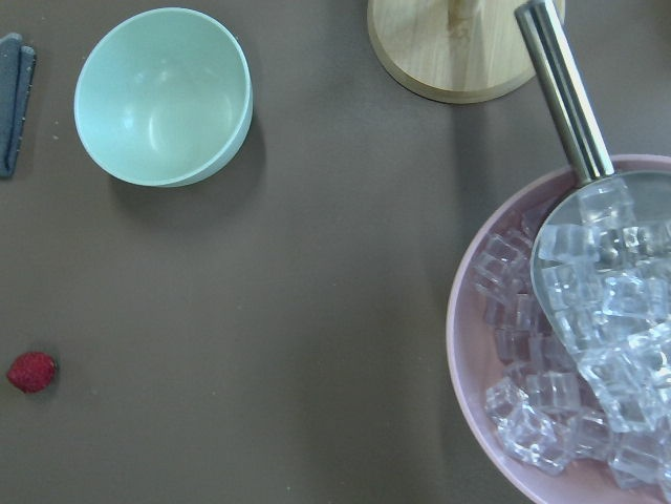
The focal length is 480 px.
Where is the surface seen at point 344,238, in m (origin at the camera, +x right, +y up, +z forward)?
(0.006, 0.009, 0.375)

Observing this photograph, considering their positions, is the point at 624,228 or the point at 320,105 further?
the point at 320,105

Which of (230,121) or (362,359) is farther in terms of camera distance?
(230,121)

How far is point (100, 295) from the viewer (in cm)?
39.6

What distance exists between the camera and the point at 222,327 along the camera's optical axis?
14.92 inches

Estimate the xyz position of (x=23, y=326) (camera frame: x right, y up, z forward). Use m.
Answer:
(-0.260, -0.063, 0.401)

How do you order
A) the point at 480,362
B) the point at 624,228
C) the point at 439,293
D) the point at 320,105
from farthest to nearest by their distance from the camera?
the point at 320,105
the point at 439,293
the point at 480,362
the point at 624,228

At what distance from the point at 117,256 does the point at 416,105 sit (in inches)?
10.66

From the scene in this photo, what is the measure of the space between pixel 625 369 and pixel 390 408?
0.16m

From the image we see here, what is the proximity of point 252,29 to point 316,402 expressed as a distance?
30.8 cm

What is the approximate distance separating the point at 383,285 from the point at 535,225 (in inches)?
4.69

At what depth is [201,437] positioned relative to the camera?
1.214ft

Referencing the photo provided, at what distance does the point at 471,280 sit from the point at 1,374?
0.38 meters

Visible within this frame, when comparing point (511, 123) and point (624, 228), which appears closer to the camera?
point (624, 228)

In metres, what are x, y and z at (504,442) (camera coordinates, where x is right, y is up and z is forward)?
(0.096, -0.109, 0.276)

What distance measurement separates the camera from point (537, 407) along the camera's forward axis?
28.8 centimetres

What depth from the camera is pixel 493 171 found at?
367 millimetres

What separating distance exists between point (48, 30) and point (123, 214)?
0.626 ft

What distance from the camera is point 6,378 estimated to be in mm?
397

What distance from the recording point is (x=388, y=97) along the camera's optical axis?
0.39m

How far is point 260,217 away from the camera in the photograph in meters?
0.39

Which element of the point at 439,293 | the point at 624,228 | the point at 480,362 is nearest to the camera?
the point at 624,228

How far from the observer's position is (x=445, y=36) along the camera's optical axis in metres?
0.37
